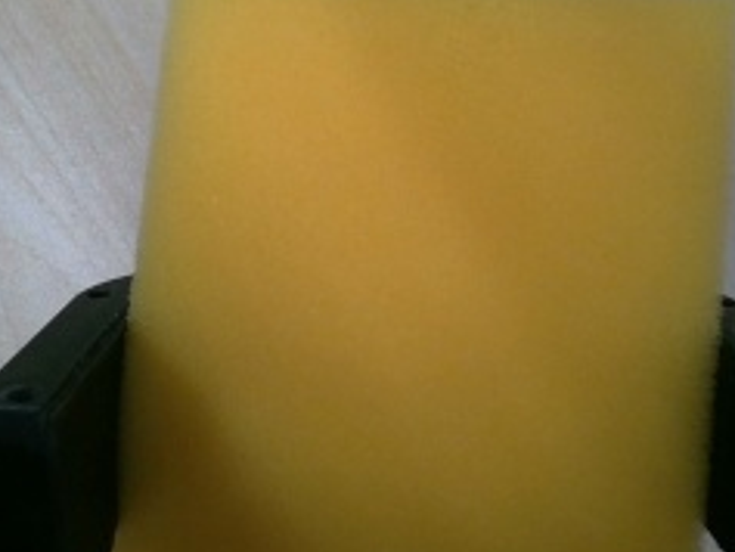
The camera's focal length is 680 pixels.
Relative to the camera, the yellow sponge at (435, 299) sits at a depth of 3.0 in.
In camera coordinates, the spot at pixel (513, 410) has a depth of 3.0 in.
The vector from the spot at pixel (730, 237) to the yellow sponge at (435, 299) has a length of 2.7 in.
